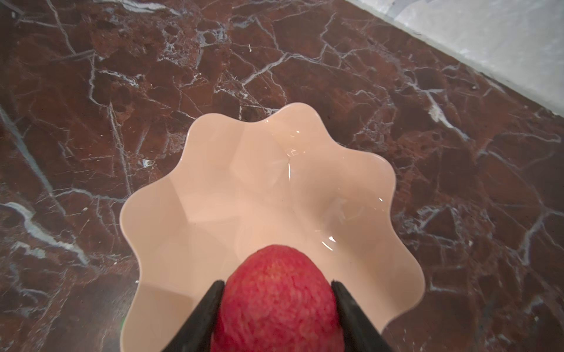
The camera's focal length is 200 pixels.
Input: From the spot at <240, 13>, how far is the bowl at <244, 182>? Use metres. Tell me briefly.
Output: Straight line: 0.248m.
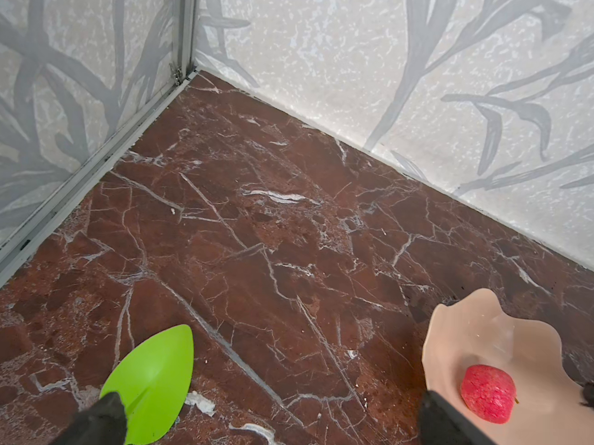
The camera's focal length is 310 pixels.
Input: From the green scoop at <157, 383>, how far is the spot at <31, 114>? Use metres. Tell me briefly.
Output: Straight line: 0.302m.
